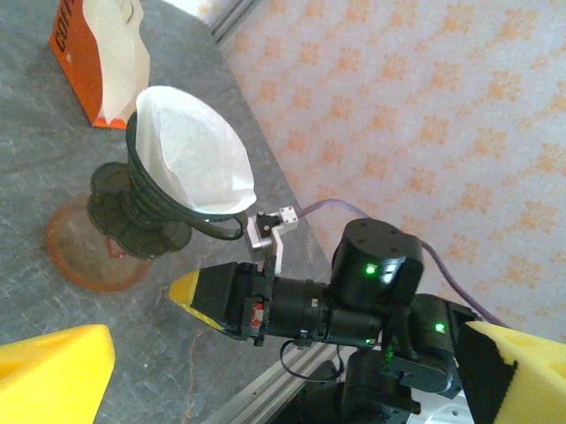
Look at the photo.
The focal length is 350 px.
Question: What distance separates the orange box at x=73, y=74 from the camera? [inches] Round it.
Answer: 16 in.

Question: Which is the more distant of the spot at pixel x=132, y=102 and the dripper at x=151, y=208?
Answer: The spot at pixel x=132, y=102.

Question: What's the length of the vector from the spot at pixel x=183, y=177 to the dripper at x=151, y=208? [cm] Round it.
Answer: 3 cm.

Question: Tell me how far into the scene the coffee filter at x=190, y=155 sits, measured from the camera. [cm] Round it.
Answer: 27 cm.

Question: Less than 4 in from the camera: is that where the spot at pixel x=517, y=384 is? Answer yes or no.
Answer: Yes.

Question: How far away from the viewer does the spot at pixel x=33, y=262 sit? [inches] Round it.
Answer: 12 in.

